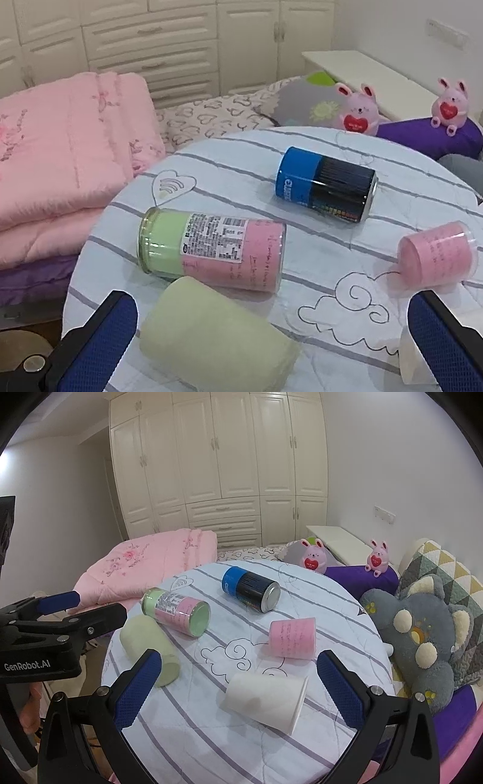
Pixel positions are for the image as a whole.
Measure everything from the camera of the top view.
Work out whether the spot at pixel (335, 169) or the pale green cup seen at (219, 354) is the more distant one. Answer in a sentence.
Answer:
Of the spot at pixel (335, 169) and the pale green cup seen at (219, 354), the one farther from the camera is the spot at pixel (335, 169).
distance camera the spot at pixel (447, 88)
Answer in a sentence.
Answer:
Measured from the camera, the spot at pixel (447, 88) is 79.0 cm away.
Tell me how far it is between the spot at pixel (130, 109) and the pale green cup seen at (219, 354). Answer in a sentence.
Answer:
The distance from the spot at pixel (130, 109) to the pale green cup seen at (219, 354) is 110.0 cm.
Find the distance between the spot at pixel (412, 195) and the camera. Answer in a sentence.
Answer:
The distance from the camera to the spot at pixel (412, 195) is 40.4 cm.
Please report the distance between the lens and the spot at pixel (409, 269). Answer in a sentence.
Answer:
Looking through the camera, the spot at pixel (409, 269) is about 28.4 cm away.
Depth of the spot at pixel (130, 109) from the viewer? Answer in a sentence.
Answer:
From the lens, the spot at pixel (130, 109) is about 113.6 cm away.
